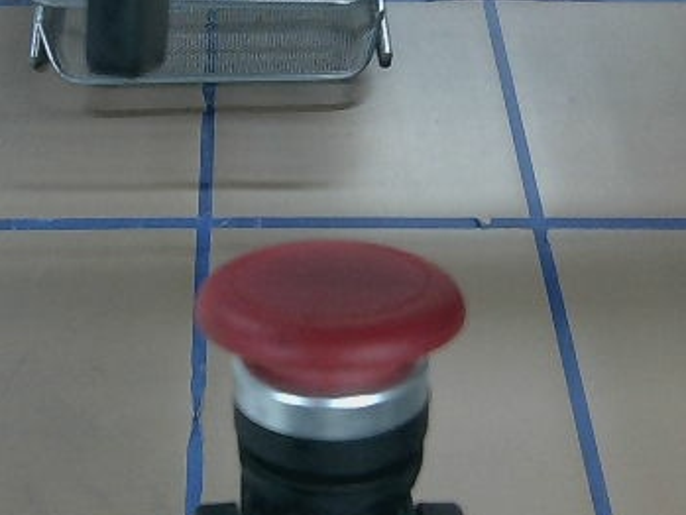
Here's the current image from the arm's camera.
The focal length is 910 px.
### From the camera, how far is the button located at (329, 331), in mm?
120

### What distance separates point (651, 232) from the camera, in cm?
67.0

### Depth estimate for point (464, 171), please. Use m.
0.688

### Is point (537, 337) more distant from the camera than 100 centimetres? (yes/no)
no

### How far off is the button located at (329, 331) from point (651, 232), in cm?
59.2

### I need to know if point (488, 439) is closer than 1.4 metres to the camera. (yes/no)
yes

